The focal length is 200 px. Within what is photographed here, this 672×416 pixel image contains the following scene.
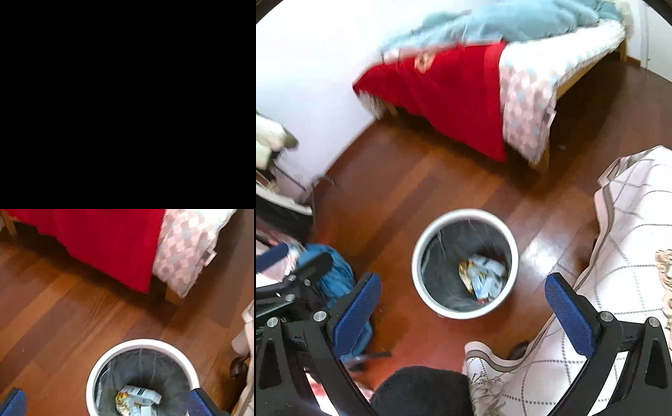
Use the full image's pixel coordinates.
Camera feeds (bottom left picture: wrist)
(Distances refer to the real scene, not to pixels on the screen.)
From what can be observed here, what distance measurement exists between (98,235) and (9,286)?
24.15 inches

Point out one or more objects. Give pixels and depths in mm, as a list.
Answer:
- round white trash bin (96, 381): 432 mm

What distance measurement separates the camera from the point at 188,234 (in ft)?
1.815

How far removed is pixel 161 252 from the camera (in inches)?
25.58

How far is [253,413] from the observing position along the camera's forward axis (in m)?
0.307

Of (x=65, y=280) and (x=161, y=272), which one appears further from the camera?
(x=65, y=280)

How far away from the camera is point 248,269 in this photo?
1.064 m

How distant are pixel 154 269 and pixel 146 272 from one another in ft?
0.128

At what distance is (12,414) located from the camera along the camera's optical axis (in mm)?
82

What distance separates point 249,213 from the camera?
1.605 metres

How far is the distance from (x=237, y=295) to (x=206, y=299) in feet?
0.648

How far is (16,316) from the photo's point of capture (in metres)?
0.875

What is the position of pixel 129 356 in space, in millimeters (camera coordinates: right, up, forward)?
(8, -112, 503)

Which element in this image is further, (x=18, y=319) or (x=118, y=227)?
(x=18, y=319)

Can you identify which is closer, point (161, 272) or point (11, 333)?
point (161, 272)

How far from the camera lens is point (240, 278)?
1.013 meters

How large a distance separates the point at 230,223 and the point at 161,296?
1.084m

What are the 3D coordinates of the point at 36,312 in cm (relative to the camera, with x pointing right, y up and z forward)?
(-42.8, 0.7, 88.5)
